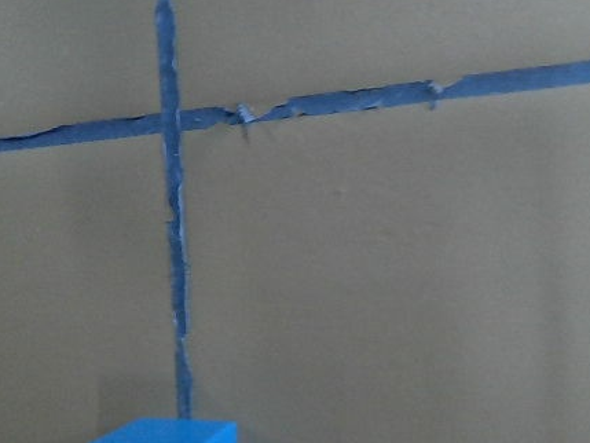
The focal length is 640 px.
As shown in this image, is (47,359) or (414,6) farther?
(47,359)

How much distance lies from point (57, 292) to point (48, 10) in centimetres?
14.3

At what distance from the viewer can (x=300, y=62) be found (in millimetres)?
302

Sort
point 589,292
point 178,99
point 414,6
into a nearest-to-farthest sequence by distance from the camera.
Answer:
point 589,292, point 414,6, point 178,99

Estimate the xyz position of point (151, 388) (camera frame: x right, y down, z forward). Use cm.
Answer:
(-6.9, 8.1, 31.0)

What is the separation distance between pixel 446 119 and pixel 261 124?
8.6 centimetres

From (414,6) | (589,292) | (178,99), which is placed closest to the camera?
(589,292)

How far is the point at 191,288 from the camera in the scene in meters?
0.308

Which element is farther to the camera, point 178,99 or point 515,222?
point 178,99

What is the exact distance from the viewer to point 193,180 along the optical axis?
12.24 inches

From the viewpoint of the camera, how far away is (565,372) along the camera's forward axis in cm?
26.8

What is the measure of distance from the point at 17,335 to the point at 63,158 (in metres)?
0.092

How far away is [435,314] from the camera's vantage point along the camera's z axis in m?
0.282

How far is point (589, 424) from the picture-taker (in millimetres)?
265

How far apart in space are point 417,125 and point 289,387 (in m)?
0.134

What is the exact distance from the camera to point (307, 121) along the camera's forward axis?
300 mm

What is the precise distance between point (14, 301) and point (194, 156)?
0.120 meters

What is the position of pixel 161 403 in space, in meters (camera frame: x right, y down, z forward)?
(-0.065, 0.088, 0.309)

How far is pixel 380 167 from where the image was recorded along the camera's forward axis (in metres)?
0.291

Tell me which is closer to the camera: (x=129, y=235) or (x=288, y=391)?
(x=288, y=391)

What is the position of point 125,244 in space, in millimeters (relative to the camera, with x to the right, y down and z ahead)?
(-83, 11, 317)

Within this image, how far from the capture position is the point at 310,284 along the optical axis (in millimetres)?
295

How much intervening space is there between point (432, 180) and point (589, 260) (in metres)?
0.076
